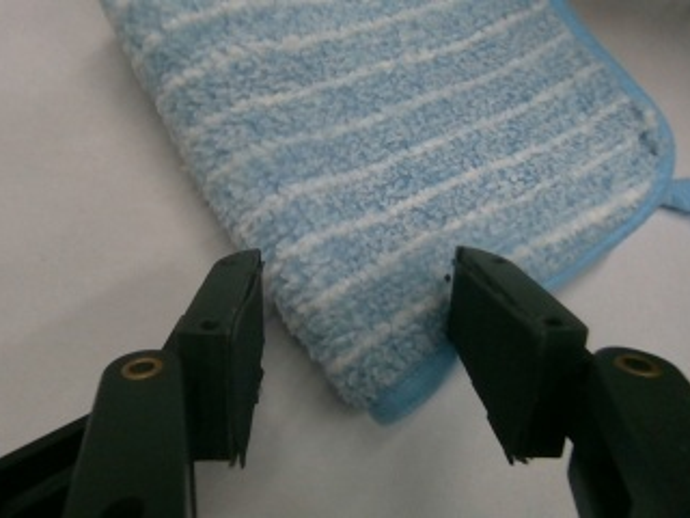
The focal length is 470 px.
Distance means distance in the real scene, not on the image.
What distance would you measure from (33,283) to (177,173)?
0.156 ft

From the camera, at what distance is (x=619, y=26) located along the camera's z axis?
216 millimetres

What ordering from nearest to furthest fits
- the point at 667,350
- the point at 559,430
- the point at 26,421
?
the point at 559,430 → the point at 26,421 → the point at 667,350

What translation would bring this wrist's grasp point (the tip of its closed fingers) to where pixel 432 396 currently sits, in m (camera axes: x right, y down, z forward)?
(0.022, 0.029, 0.013)

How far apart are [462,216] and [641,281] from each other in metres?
0.08

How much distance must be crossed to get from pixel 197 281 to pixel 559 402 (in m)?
0.09

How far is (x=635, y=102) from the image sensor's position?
0.18 metres

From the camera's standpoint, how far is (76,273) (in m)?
0.11

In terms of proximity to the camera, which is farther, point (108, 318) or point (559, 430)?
point (108, 318)

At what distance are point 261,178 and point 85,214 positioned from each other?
0.180 ft

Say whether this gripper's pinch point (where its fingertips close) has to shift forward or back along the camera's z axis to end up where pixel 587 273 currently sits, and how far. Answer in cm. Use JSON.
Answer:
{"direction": "forward", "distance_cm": 4.3}

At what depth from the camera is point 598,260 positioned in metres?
0.16

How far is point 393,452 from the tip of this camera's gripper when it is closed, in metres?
0.04

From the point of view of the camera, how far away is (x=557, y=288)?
0.14 metres

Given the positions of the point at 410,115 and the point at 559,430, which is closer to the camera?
the point at 559,430

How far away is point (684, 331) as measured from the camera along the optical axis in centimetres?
15.8

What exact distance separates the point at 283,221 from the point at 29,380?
7.0 centimetres

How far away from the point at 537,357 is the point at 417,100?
0.09m

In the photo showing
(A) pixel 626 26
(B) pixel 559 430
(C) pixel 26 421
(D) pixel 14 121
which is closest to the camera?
(B) pixel 559 430

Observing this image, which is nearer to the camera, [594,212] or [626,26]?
[594,212]

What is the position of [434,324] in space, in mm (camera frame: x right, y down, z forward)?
(19, 14, 104)

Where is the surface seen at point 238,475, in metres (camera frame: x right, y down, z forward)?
(-0.025, 0.050, 0.107)

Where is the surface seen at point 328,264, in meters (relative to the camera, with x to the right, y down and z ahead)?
(-0.004, 0.001, 0.099)

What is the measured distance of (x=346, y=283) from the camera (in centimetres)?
9.9

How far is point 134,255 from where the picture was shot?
0.12 metres

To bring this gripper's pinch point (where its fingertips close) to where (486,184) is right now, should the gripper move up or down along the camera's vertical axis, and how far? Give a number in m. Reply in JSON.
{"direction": "up", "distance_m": 0.028}

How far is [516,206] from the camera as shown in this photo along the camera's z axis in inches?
5.25
